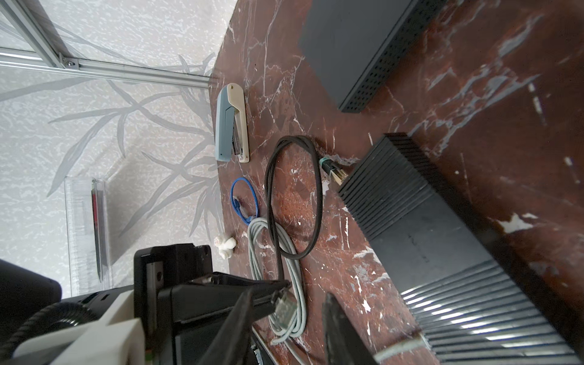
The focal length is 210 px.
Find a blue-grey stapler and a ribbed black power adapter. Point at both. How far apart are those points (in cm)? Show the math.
Blue-grey stapler: pixel (230, 126), depth ≈ 42.6 cm
Ribbed black power adapter: pixel (489, 314), depth ≈ 10.7 cm
Gap across the image ≈ 28.2 cm
Depth gap = 42.6 − 10.7 = 31.9 cm
Distance = √(gap across the image² + depth gap²) = √(28.2² + 31.9²) = 42.6 cm
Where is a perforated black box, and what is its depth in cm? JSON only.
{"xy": [357, 37], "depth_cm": 15.8}
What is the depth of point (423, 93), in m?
0.146
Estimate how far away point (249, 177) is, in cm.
46.4
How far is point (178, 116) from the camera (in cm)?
72.6
